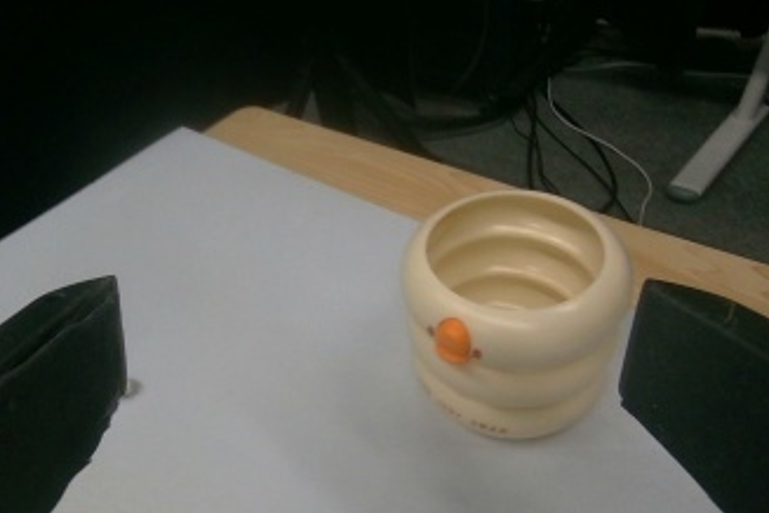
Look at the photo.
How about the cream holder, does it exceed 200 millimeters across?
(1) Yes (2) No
2

